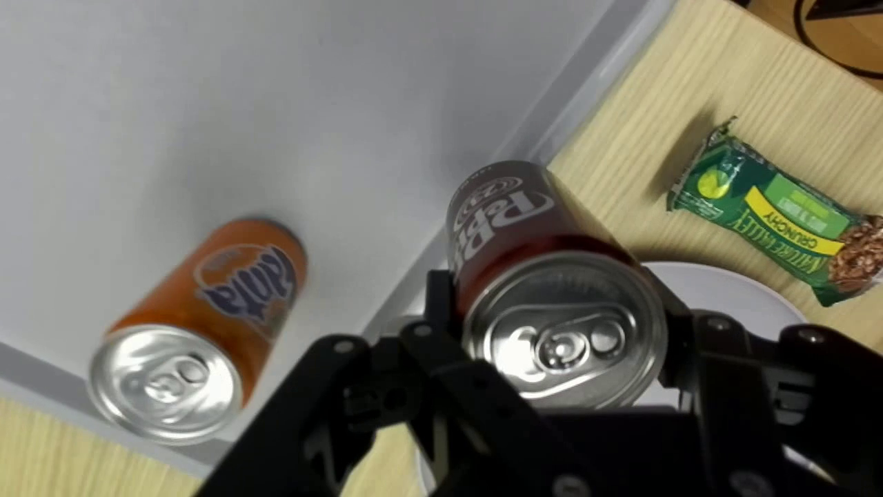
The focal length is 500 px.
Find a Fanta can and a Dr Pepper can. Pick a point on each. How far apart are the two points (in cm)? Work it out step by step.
Fanta can: pixel (235, 290), depth ≈ 20.3 cm
Dr Pepper can: pixel (507, 215), depth ≈ 16.0 cm
Gap in the image plane ≈ 10.8 cm
Depth gap = 20.3 − 16.0 = 4.3 cm
Total distance = √(gap in the image plane² + depth gap²) = √(10.8² + 4.3²) = 11.6 cm
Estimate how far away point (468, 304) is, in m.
0.137
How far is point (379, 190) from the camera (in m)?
0.265
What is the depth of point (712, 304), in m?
0.298
